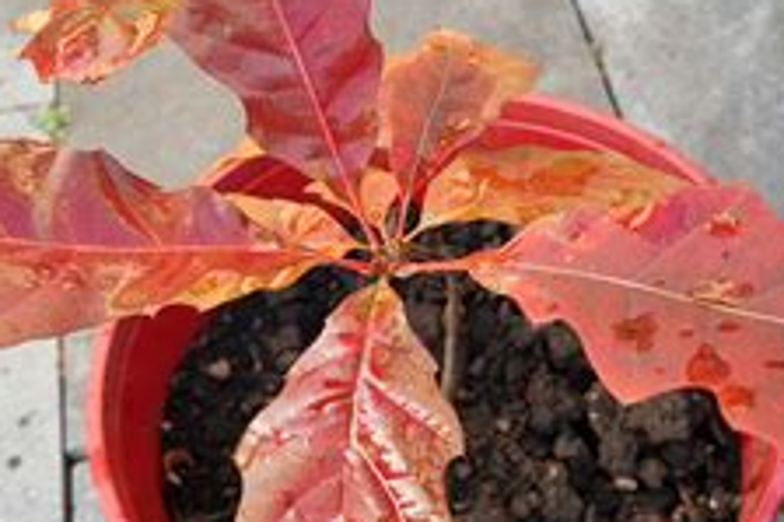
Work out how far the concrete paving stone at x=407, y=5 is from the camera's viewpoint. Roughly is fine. 1142 mm
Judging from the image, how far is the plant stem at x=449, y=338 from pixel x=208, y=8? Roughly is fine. 164 mm
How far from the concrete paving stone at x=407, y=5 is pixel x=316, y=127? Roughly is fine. 490 mm
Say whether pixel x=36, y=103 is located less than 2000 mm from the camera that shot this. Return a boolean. True
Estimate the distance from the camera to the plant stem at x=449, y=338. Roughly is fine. 745 mm
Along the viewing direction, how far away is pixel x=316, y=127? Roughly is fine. 659 mm
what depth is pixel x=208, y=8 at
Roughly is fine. 638 mm
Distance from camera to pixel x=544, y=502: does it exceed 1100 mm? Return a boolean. False
